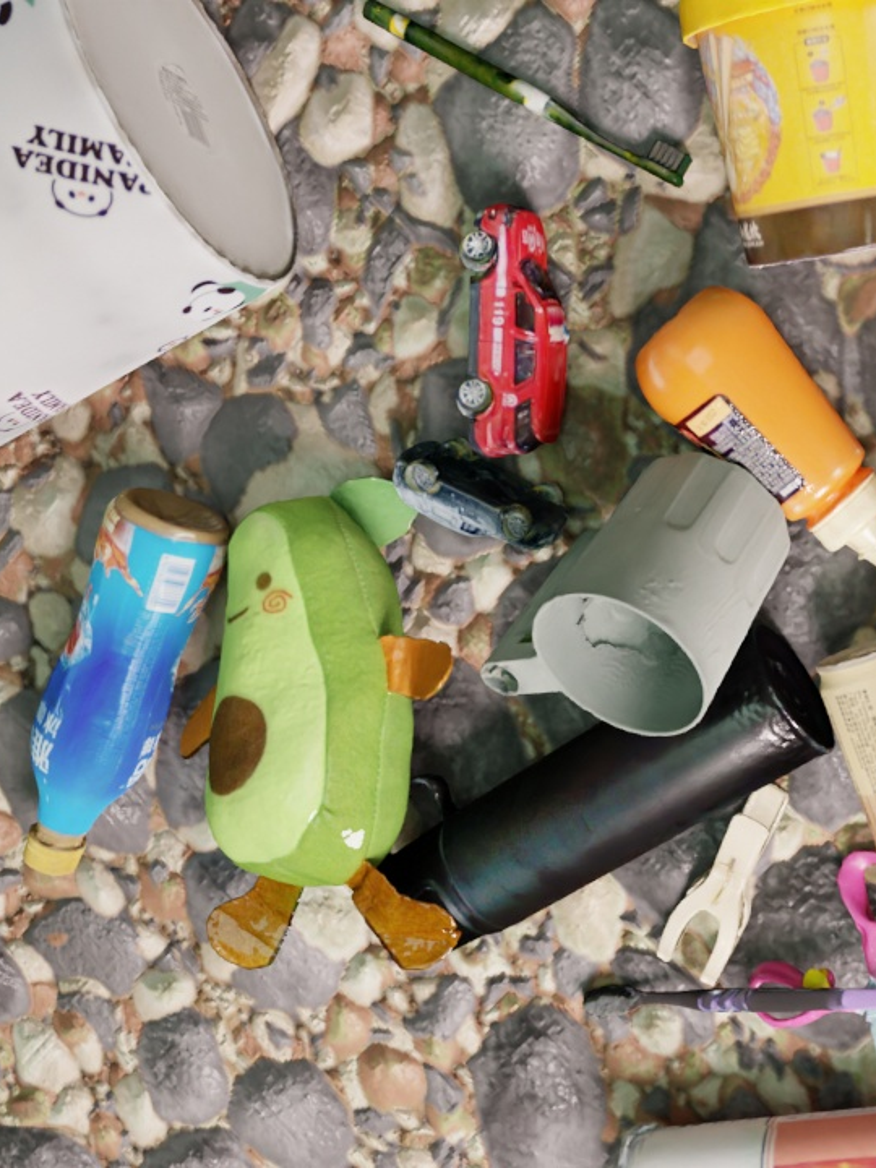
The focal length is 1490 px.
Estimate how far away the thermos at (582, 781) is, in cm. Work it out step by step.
Edges: (402, 894), (810, 674)
True span parallel to the image plane ≈ 22.6 cm
Span in the image = √((810 − 402)² + (894 − 674)²) = 464 px
Distance = focal length × true span / span in the image = 1490 × 22.6 / 464 = 72.6 cm
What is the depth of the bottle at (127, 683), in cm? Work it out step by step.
Edges: (181, 495), (49, 878)
True span parallel to the image plane ≈ 21.7 cm
Span in the image = √((181 − 49)² + (878 − 495)²) = 405 px
Distance = focal length × true span / span in the image = 1490 × 21.7 / 405 = 79.8 cm
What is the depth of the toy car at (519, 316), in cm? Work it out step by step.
Edges: (516, 207), (508, 457)
True span parallel to the image plane ≈ 12.0 cm
Span in the image = √((516 − 508)² + (457 − 207)²) = 250 px
Distance = focal length × true span / span in the image = 1490 × 12.0 / 250 = 71.5 cm
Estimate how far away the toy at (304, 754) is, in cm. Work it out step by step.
Edges: (388, 480), (400, 966)
True span parallel to the image plane ≈ 24.1 cm
Span in the image = √((400 − 388)² + (966 − 480)²) = 486 px
Distance = focal length × true span / span in the image = 1490 × 24.1 / 486 = 73.9 cm
